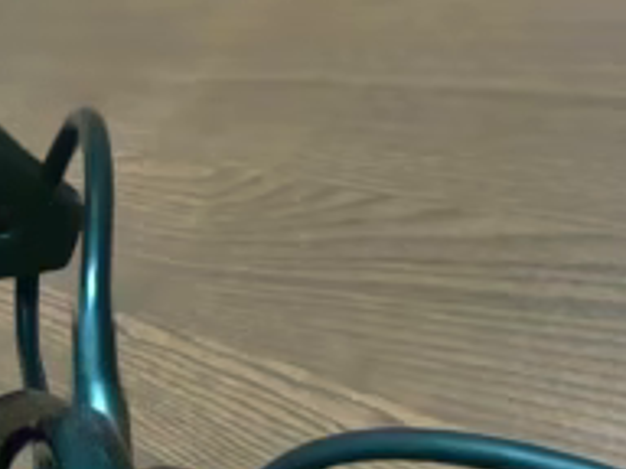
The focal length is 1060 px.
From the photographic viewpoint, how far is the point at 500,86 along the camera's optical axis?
2.097ft

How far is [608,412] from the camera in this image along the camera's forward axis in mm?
461

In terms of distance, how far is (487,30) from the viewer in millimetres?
683

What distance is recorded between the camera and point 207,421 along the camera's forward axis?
538mm

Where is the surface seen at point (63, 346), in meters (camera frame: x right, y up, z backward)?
(-0.151, -0.068, -0.627)

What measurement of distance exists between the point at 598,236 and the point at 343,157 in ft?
0.56

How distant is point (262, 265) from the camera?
60.9 cm

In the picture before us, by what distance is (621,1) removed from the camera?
2.134 ft

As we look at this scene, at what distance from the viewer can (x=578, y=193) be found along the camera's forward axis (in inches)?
21.86

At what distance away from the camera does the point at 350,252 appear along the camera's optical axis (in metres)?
0.59

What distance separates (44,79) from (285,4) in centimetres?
23.3

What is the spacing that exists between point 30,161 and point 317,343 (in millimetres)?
351

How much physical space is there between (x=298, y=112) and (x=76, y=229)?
0.49 meters

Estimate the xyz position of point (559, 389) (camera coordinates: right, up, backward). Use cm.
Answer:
(9.9, -6.5, -47.7)

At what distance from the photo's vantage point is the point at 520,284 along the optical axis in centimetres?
52.6

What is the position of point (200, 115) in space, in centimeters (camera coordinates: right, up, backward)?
(-8.2, 8.4, -74.9)
